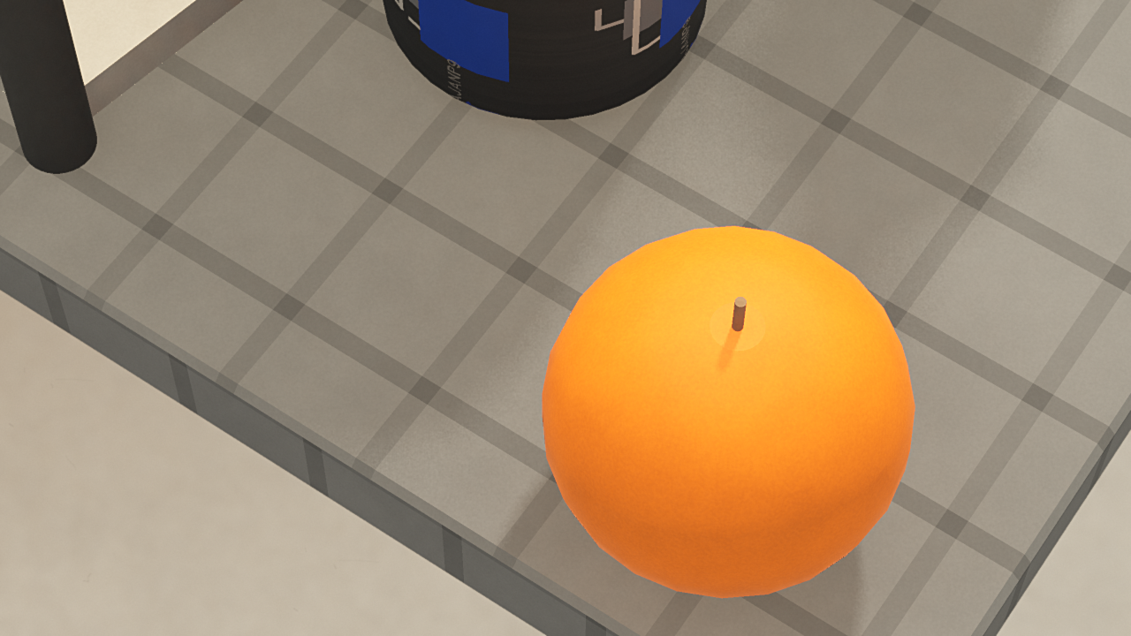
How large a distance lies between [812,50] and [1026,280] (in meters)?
0.084

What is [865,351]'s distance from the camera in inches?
22.98

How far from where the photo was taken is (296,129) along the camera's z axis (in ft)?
2.269

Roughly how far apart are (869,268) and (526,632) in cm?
96.9

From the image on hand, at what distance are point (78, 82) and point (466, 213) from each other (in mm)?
99

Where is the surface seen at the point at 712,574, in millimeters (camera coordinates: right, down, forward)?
(31, 55, 588)

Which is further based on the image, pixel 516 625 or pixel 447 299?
pixel 516 625

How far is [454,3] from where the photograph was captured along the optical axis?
654 mm

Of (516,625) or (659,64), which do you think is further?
(516,625)

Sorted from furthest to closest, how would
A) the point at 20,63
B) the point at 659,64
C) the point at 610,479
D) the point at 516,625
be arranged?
the point at 516,625
the point at 659,64
the point at 20,63
the point at 610,479

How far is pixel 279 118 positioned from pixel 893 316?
161 mm

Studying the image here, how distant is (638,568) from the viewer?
0.598 m

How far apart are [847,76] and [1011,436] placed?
108 mm

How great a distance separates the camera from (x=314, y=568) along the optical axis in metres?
1.636

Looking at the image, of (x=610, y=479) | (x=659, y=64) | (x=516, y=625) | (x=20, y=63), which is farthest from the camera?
(x=516, y=625)

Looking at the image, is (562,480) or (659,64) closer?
(562,480)

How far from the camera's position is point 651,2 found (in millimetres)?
658

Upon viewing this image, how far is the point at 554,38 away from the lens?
656 mm

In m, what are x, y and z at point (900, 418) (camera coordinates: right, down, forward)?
(0.072, 0.021, 0.590)

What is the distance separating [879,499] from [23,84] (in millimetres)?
225

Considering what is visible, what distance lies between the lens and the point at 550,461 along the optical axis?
0.605 m

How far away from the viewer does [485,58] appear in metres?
0.668

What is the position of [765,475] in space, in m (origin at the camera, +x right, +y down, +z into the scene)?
(0.041, 0.033, 0.572)
